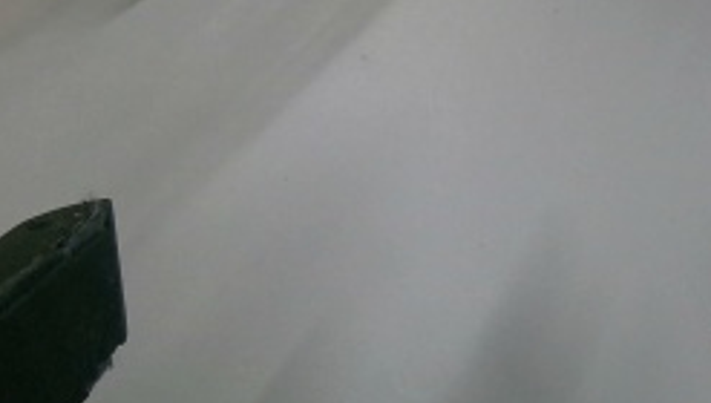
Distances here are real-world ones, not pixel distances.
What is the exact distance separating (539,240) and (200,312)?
86mm

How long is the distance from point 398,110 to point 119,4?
3.81 inches

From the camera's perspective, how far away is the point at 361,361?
0.140 metres

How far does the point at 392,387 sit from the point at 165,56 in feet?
0.386

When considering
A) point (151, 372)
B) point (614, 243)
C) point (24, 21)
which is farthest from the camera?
point (24, 21)

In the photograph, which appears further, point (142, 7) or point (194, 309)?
point (142, 7)

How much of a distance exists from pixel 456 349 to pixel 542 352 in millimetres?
20

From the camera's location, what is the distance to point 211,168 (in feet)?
0.546

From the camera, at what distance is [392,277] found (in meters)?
0.152

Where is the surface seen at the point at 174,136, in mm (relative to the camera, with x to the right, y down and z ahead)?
(-49, -18, 171)

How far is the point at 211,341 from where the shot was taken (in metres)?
0.140

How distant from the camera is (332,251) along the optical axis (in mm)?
155

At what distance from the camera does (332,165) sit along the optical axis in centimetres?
17.0

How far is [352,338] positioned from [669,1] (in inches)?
6.86

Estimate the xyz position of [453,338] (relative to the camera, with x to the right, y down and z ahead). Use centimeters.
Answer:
(2.3, 3.1, 14.5)

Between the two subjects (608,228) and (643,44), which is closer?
(608,228)

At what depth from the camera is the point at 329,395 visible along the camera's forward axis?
5.34 inches

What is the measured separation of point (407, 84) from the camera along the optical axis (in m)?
0.189

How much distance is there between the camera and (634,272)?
158 millimetres

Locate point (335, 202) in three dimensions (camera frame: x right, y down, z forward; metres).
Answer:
(-0.005, 0.000, 0.163)

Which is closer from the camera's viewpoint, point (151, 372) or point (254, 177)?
point (151, 372)

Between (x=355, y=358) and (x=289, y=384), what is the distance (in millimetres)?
16

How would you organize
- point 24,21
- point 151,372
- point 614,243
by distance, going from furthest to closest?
1. point 24,21
2. point 614,243
3. point 151,372
